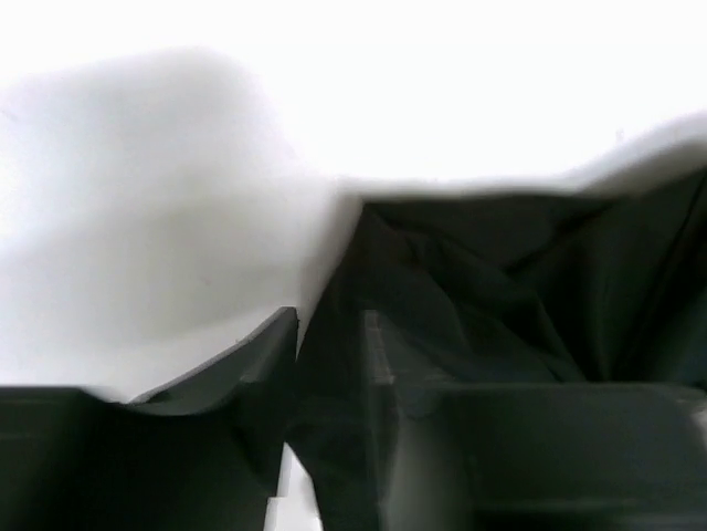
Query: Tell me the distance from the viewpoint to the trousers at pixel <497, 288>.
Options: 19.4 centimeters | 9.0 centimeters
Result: 19.4 centimeters
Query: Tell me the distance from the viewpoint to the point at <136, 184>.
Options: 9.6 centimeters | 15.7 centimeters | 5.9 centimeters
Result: 15.7 centimeters
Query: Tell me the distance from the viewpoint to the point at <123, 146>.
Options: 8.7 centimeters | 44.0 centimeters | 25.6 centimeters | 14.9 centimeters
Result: 14.9 centimeters
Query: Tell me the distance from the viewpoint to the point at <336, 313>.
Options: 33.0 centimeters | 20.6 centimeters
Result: 20.6 centimeters
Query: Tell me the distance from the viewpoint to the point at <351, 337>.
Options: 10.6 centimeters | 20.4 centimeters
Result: 20.4 centimeters
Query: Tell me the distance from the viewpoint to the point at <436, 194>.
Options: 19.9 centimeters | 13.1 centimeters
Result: 19.9 centimeters
